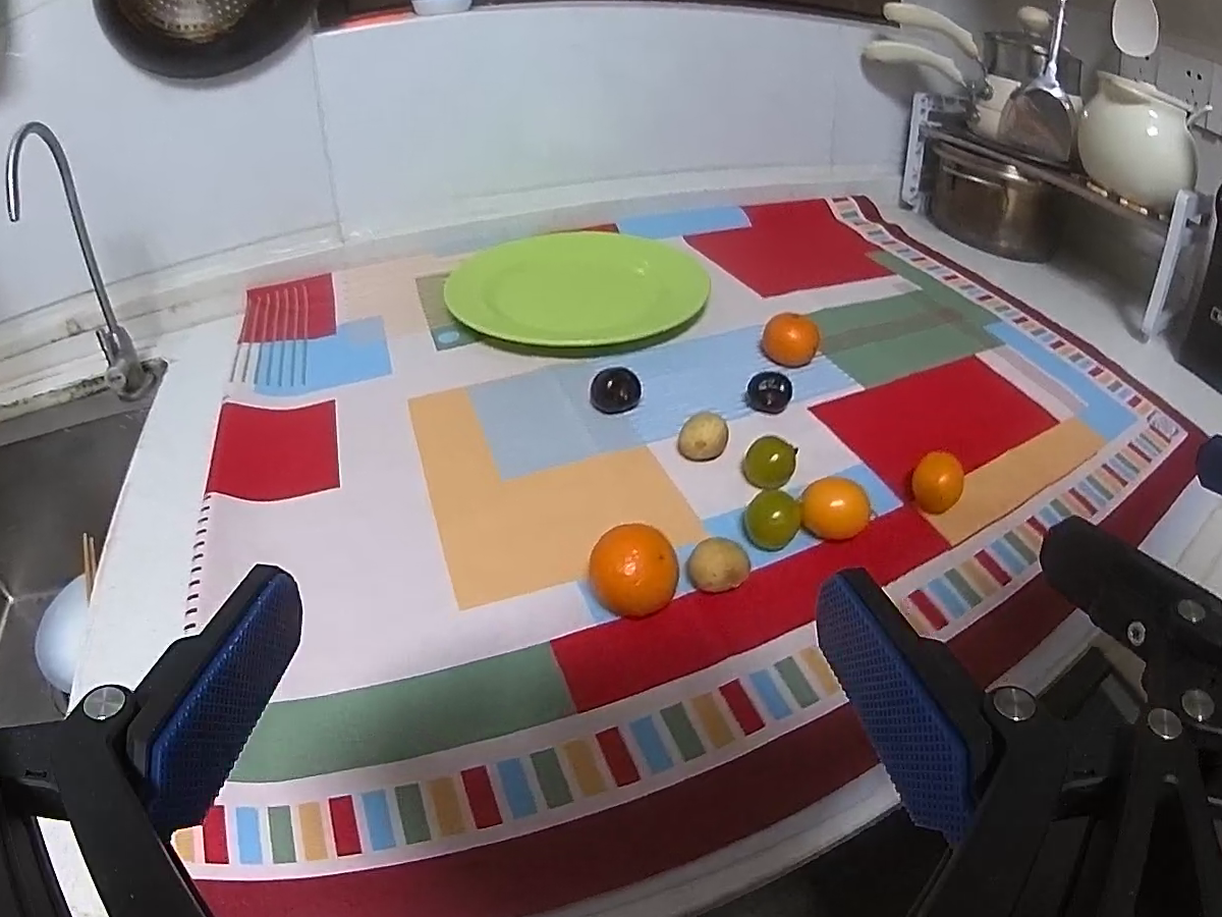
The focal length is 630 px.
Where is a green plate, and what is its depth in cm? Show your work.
Location: (574, 287)
Endpoints: (444, 289), (709, 289)
Apparent size = 709 - 444 = 265 px
Actual size ≈ 21.8 cm
Depth = focal length · actual size / apparent size = 630 · 21.8 / 265 = 51.8 cm
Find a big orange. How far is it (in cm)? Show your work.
Location: (630, 563)
Endpoints: (589, 570), (678, 570)
Apparent size = 678 - 589 = 89 px
Actual size ≈ 3.8 cm
Depth = focal length · actual size / apparent size = 630 · 3.8 / 89 = 26.9 cm
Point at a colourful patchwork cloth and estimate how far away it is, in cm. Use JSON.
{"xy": [473, 747], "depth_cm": 21.1}
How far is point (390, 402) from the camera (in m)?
0.411
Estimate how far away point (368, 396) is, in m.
0.417
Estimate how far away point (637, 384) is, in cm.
38.3
